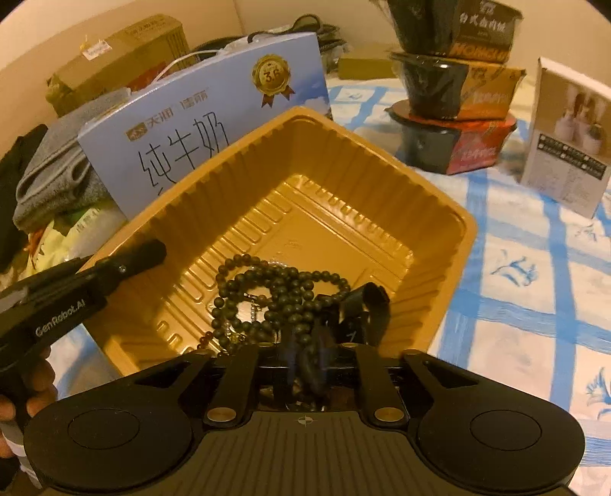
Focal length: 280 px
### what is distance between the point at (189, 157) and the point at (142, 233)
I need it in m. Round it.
0.11 m.

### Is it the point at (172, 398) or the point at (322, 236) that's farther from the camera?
The point at (322, 236).

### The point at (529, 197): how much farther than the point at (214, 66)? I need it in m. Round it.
0.08 m.

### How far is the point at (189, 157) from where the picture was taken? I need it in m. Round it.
0.25 m.

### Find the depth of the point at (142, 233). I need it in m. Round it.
0.18 m.

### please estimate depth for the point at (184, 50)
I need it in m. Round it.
0.63 m.

